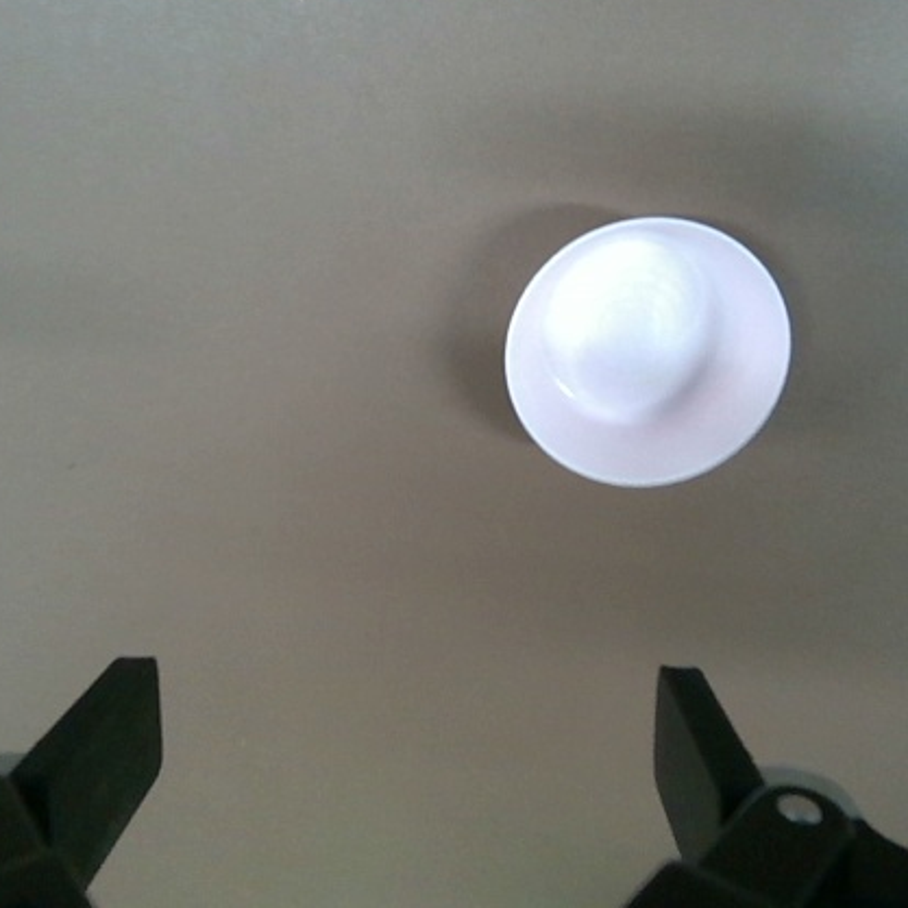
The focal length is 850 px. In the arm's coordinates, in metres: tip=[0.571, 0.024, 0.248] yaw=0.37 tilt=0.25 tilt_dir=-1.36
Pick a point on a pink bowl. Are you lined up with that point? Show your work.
Pink bowl: at (647, 349)
Where the gripper would land: (459, 349)
Error right in the picture ≈ 0.090 m
Error up in the picture ≈ -0.001 m
Picture right, in the arm's axes = (cos(yaw), sin(yaw)) = (cos(0.37), sin(0.37)) = (0.932, 0.362)
Picture up, in the arm's axes = (-sin(yaw), cos(yaw)) = (-0.362, 0.932)
Move = error right × picture right + error up × picture up = 0.090 × (0.932, 0.362) + (-0.001) × (-0.362, 0.932) = (0.084, 0.032) m
Goal = tip + move = (0.571, 0.024) + (0.084, 0.032) = (0.655, 0.056) m
Length of the move = √(0.084² + 0.032²) = 0.090 m
Lined up (within 0.02 m)? 0.090 ≥ 0.02, so no
